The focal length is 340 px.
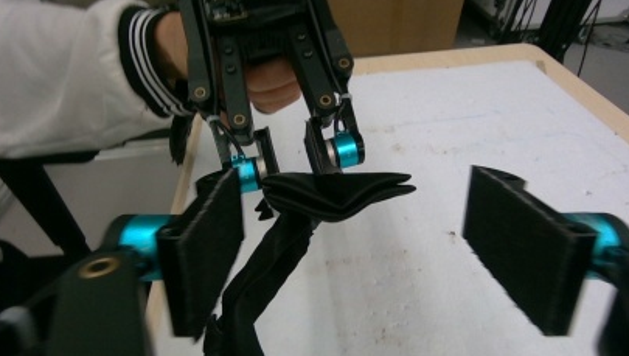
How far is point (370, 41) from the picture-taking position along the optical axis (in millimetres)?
1819

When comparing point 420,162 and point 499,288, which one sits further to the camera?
point 420,162

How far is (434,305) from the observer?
26.5 centimetres

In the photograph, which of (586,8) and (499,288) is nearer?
(499,288)

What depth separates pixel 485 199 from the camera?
0.093m

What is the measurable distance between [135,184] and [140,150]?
21.7cm

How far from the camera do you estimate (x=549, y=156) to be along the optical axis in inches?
14.75

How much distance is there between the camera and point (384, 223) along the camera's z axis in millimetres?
324

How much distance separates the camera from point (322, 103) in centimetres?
15.2

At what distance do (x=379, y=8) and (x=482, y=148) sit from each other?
156.6cm

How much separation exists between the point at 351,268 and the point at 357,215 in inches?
2.28

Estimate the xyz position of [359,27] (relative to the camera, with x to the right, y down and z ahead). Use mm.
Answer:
(238, -794, 1762)

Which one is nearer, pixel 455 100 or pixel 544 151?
pixel 544 151

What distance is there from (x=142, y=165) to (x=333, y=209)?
1.495m

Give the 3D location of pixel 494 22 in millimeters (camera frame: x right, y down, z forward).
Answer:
(999, -862, 1836)

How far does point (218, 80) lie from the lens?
0.156 m

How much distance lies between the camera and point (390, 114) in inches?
17.59
